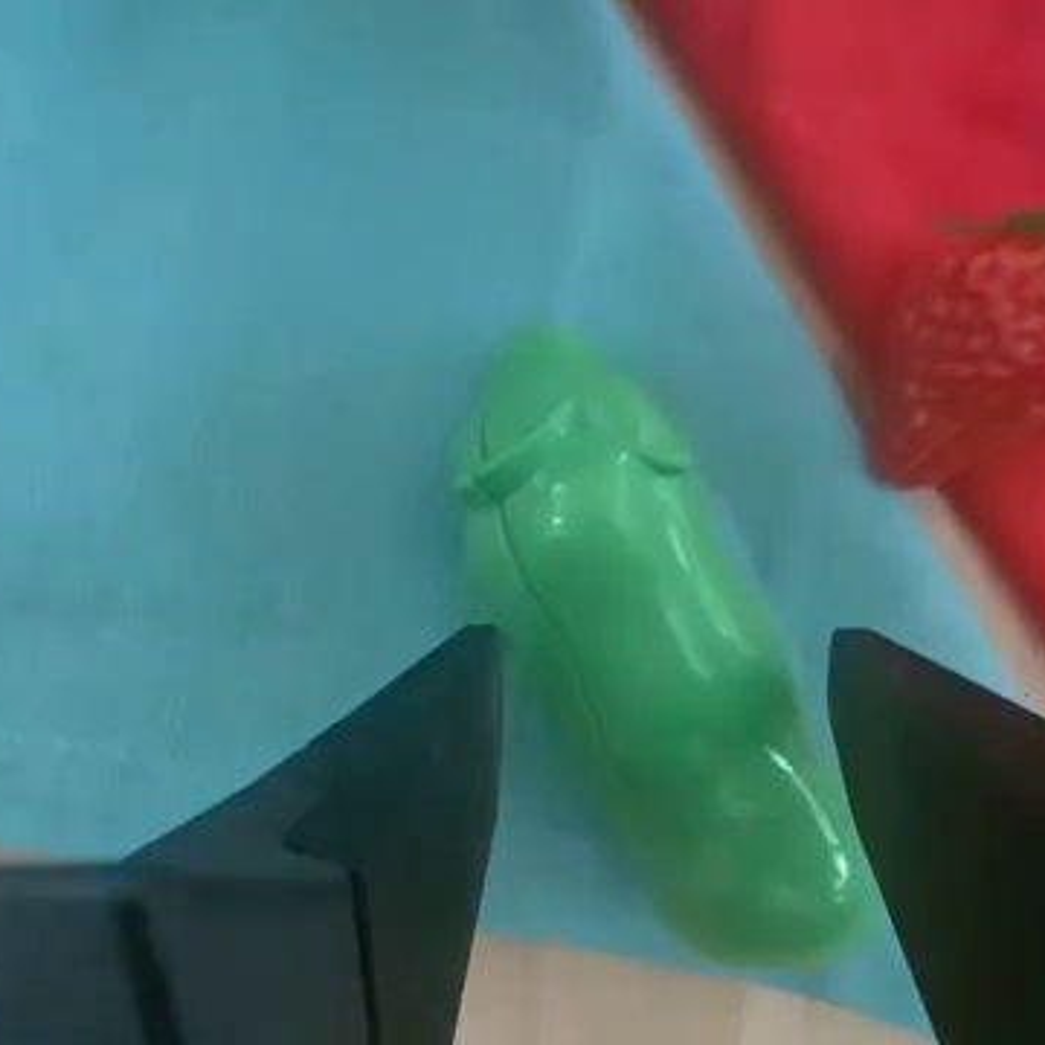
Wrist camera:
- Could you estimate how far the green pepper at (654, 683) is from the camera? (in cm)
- 11.2 centimetres, roughly.
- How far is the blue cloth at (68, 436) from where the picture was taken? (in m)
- About 0.120 metres.
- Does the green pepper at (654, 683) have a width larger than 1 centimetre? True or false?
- True
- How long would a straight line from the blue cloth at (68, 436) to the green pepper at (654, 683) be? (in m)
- approx 0.080 metres
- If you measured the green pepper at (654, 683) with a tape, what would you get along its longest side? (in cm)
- Maybe 8.7 centimetres.
